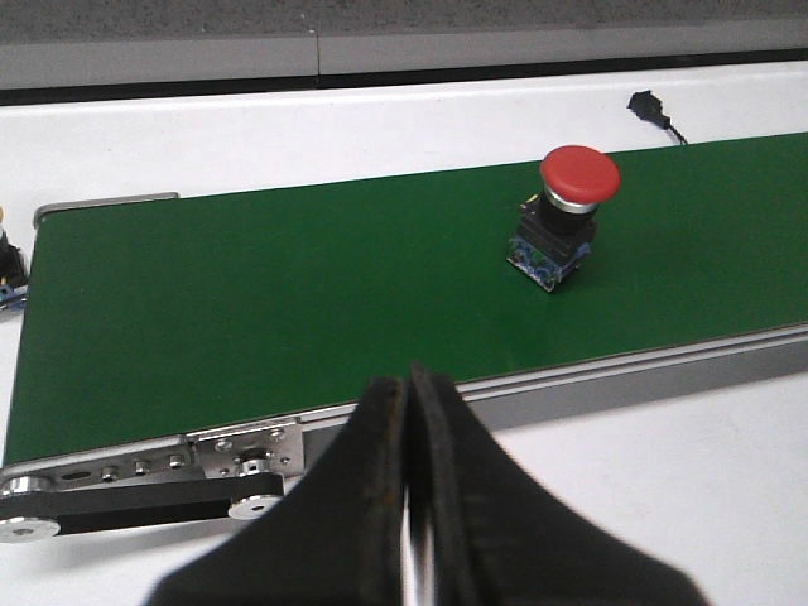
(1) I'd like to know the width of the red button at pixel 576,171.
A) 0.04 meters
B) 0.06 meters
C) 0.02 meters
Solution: A)
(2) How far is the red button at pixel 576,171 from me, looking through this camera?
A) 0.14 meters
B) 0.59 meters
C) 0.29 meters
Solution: C)
